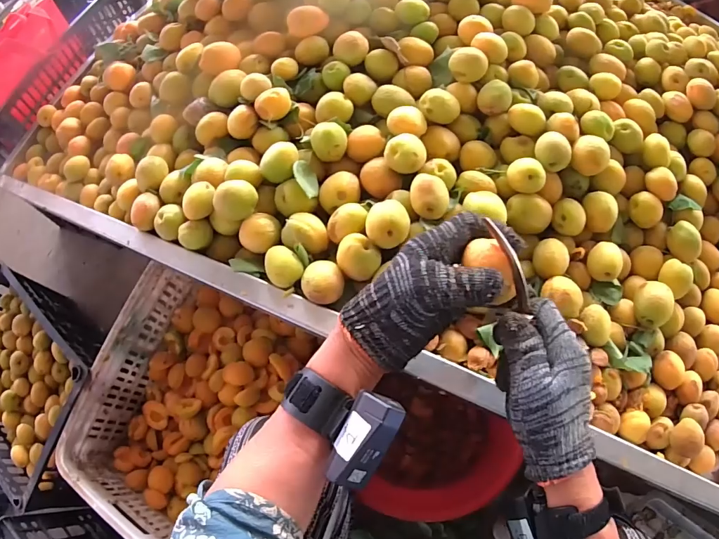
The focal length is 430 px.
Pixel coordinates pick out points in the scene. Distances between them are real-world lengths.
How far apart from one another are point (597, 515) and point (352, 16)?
0.624 meters

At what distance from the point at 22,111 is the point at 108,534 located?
36.37 inches

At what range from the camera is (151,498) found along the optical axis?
1.973ft

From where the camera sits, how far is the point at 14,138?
25.14 inches

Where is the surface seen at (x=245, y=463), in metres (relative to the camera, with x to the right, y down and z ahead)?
(-0.087, 0.143, 0.293)

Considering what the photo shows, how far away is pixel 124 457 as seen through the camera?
67.0 centimetres

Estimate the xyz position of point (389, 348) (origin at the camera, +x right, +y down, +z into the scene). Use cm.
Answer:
(2.1, 5.7, 30.6)

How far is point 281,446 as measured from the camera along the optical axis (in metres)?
0.290

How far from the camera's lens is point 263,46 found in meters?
0.523

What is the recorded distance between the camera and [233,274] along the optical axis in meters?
0.442

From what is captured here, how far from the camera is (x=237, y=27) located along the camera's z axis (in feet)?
1.851

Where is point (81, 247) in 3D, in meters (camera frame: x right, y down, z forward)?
(-0.757, -0.095, 1.014)

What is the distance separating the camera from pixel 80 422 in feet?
1.943

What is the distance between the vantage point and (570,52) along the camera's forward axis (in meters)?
0.512

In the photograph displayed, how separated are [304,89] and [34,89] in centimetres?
63.1
